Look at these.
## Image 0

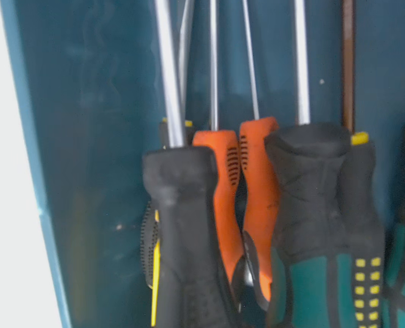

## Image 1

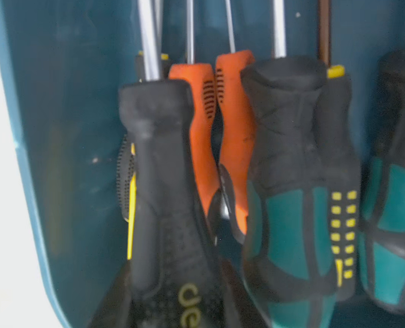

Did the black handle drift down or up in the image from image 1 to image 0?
down
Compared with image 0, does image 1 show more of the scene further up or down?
down
